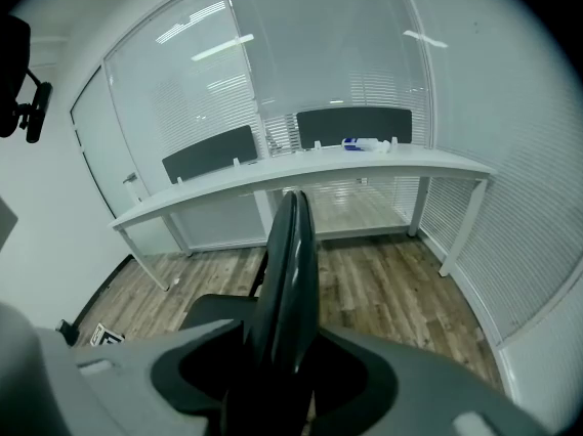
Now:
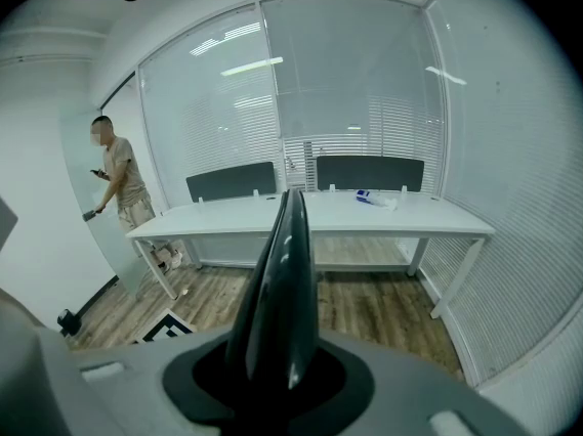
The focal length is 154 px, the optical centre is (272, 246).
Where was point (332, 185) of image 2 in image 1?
[317, 142]
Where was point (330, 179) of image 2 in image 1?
[314, 138]
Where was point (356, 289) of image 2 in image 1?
[356, 253]
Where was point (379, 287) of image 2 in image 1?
[381, 249]
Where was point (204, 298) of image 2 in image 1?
[196, 284]
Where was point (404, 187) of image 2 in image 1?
[394, 139]
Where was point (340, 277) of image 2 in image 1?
[338, 244]
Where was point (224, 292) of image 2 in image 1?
[217, 274]
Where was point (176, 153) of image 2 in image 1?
[149, 135]
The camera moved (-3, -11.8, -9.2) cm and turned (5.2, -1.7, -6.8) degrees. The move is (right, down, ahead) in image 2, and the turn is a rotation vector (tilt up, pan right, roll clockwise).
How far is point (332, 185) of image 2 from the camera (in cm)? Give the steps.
Same point in image 1: (317, 142)
Lens distortion: too large to triangulate
Estimated depth ≈ 97.8 cm
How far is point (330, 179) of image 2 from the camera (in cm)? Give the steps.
Same point in image 1: (314, 138)
Lens distortion: too large to triangulate
Estimated depth ≈ 96.6 cm
